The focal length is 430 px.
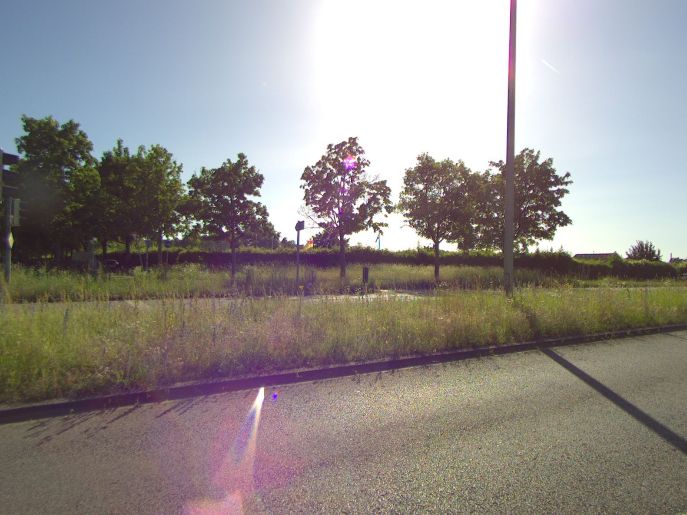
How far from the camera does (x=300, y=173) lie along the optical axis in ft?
107

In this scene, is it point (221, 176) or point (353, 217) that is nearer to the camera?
point (221, 176)

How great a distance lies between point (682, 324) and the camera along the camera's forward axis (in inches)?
438

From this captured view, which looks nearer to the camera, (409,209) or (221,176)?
(221,176)

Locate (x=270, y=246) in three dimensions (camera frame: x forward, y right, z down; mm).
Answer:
(43058, -7409, -1056)

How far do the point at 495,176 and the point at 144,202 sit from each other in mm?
33045

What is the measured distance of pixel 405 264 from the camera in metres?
43.6

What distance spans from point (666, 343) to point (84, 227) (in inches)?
1700

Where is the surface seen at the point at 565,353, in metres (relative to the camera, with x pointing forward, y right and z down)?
(7.34, 3.69, 1.54)

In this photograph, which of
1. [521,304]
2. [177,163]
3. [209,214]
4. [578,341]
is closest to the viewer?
[578,341]

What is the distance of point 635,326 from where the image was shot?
10.1m

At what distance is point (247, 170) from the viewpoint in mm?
31962

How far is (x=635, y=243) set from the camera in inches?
2532

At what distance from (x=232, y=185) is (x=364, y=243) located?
22.2m

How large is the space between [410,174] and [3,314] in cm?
3568

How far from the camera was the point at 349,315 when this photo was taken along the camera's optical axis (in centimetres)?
793

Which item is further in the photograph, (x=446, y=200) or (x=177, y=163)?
(x=177, y=163)

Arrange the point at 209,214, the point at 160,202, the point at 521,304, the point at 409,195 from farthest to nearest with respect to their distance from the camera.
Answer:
the point at 409,195 > the point at 160,202 > the point at 209,214 > the point at 521,304

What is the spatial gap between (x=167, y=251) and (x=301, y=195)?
17.3 metres

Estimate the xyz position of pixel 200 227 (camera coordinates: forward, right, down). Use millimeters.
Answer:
(33896, -11516, -2318)

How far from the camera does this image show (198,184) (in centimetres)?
3137

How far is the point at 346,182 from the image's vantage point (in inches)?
1334

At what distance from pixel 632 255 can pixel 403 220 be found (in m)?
44.6
